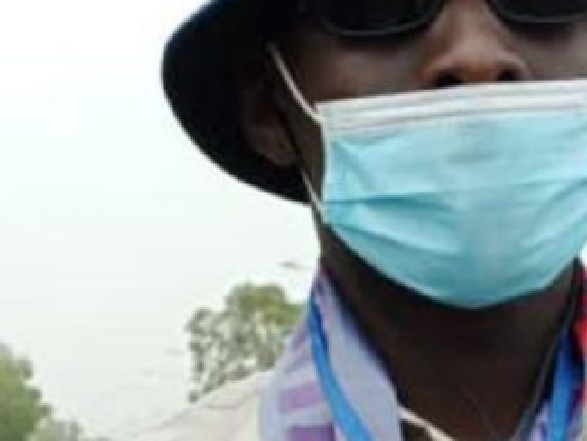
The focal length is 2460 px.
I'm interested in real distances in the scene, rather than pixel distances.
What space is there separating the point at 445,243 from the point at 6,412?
3415cm

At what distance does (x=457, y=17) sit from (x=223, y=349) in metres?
12.2

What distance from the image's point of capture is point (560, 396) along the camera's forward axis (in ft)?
7.79

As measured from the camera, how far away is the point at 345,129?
7.85 feet

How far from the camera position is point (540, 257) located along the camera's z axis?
238 cm

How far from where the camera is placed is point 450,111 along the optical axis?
2339mm

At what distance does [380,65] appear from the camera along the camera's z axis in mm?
2371

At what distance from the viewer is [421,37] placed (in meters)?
2.33

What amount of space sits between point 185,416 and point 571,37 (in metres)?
0.54

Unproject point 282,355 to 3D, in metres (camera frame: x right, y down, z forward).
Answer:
(-0.01, 0.13, 2.45)

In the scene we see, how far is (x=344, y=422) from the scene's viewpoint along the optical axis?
7.58 feet

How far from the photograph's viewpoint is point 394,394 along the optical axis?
7.69ft

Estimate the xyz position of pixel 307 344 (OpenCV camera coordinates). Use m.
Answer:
(0.01, 0.12, 2.41)

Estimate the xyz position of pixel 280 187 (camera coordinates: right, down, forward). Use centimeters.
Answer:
(-1, -4, 266)

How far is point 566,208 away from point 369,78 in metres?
0.23

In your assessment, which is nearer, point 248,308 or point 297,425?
point 297,425

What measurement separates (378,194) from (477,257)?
12 cm

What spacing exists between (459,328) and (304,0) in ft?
1.16

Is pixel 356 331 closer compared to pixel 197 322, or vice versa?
pixel 356 331

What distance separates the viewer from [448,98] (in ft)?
7.66
